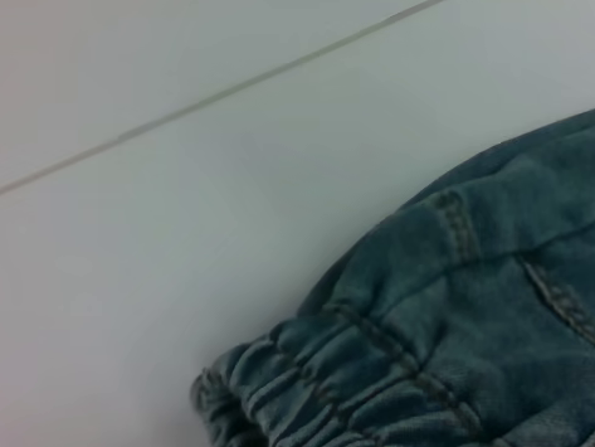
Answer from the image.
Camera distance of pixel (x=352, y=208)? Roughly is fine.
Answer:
13 inches.
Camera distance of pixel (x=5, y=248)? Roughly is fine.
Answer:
12 inches.
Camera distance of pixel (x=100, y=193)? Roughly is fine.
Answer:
13 inches.
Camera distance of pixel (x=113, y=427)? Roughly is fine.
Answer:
10 inches.
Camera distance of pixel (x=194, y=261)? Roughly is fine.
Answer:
12 inches.
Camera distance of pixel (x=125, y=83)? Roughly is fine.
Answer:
15 inches.
